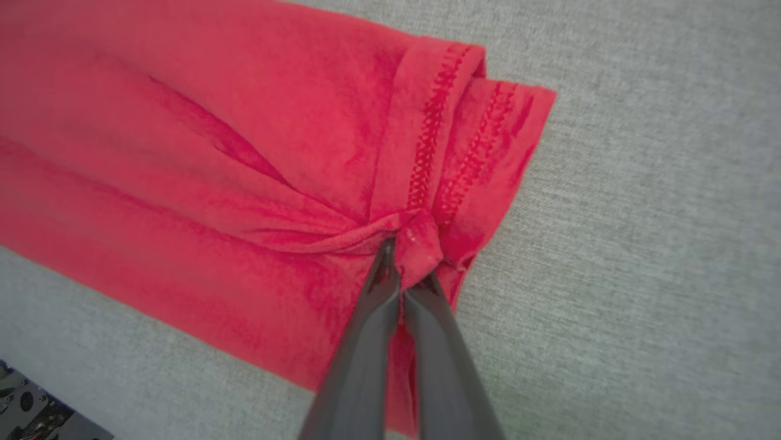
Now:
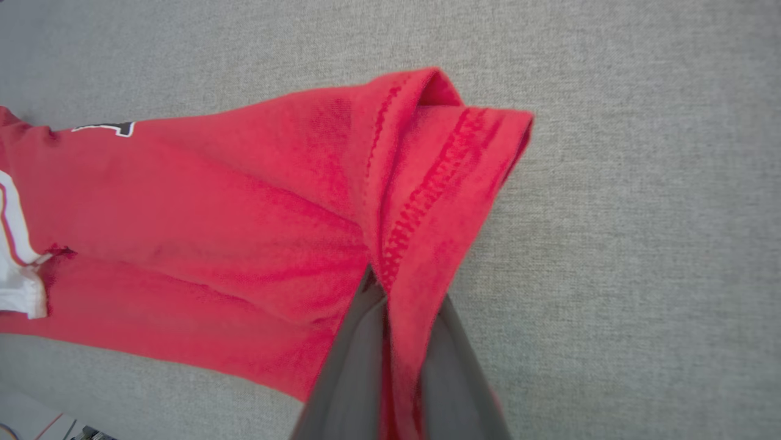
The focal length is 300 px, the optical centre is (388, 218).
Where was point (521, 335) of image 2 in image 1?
[673, 382]
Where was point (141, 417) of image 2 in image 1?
[82, 373]
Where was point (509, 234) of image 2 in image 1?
[688, 247]
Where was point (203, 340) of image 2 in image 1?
[201, 291]
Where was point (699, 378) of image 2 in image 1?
out of view
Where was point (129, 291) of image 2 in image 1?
[100, 200]
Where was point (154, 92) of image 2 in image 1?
out of view
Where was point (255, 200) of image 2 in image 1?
[328, 115]
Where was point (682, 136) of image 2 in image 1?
out of view
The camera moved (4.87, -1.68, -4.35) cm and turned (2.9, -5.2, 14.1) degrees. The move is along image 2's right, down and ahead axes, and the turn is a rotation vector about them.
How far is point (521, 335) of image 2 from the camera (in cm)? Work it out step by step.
In image 1: (673, 382)
Lens distortion: too large to triangulate
Depth by eye ~ 11.7 cm
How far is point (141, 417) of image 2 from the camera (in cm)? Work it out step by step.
In image 1: (82, 373)
Lens distortion: too large to triangulate
Depth by eye ~ 17.4 cm
